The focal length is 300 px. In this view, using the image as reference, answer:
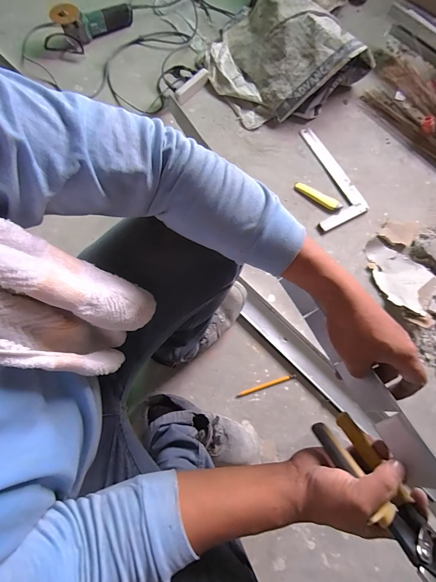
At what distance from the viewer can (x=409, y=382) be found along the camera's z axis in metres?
0.33

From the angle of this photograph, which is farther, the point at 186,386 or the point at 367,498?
the point at 186,386

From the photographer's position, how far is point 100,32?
3.660ft

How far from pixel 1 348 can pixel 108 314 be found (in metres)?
0.10

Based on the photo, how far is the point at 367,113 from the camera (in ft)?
3.31

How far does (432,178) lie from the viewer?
0.93 metres

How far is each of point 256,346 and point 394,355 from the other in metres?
0.51

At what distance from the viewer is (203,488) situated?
0.33m

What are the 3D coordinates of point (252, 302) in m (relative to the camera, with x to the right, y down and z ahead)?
(0.098, 0.032, 0.839)

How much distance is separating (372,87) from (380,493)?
1.20 m

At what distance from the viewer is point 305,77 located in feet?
3.07

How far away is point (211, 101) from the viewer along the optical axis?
3.438 ft

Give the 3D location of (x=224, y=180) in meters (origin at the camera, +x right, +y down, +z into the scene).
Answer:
(0.007, -0.113, 0.305)

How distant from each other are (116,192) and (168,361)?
0.47 metres

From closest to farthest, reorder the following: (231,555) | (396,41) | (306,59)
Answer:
(231,555) → (306,59) → (396,41)

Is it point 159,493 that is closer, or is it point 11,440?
point 11,440

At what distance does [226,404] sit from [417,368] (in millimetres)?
535

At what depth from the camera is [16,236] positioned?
0.758 feet

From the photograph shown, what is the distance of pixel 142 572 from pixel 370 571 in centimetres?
67.1

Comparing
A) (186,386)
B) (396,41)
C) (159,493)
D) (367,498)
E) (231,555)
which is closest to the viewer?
(367,498)

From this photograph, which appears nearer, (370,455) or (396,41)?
(370,455)

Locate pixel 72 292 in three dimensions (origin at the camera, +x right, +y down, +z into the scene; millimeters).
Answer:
(-126, 2, 256)

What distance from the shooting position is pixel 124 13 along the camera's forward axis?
114.5cm
